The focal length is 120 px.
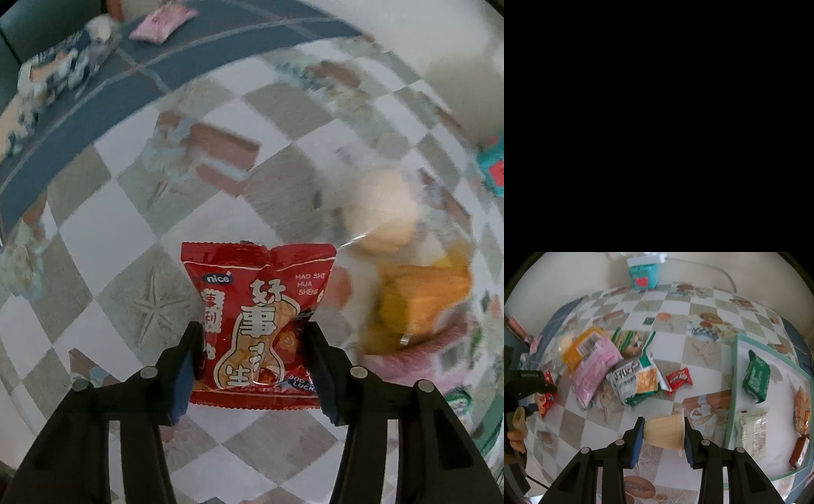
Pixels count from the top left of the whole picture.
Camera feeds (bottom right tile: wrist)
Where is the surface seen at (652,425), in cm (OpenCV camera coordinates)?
(-0.8, 3.3, 10.3)

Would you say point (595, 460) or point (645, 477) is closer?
point (595, 460)

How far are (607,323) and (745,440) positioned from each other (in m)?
0.347

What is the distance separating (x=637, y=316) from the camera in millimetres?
227

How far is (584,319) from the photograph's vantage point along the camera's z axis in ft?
0.849

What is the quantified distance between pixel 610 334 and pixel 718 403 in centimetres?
24.1

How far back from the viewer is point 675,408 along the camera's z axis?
0.522 ft

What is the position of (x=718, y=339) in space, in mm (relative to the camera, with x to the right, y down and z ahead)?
(107, -90, 189)

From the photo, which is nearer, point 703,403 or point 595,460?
point 595,460

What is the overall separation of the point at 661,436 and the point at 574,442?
170 millimetres

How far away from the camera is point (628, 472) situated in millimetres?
135

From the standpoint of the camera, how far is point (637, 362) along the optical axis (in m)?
0.155

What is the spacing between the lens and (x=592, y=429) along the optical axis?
6.26 inches

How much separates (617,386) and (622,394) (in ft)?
0.053

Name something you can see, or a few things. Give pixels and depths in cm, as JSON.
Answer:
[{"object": "teal-rimmed tray", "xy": [735, 376], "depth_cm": 14.0}, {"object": "pink packet", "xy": [595, 372], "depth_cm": 15.2}, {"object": "green packet", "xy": [755, 378], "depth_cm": 13.1}, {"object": "small red packet", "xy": [679, 380], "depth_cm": 15.6}, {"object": "white-green packet", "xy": [638, 382], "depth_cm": 14.7}, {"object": "orange packet", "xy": [581, 349], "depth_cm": 16.6}]

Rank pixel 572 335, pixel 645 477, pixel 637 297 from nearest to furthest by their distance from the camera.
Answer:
pixel 645 477
pixel 572 335
pixel 637 297

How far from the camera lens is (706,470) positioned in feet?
0.166

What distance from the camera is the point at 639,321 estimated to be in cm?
22.0
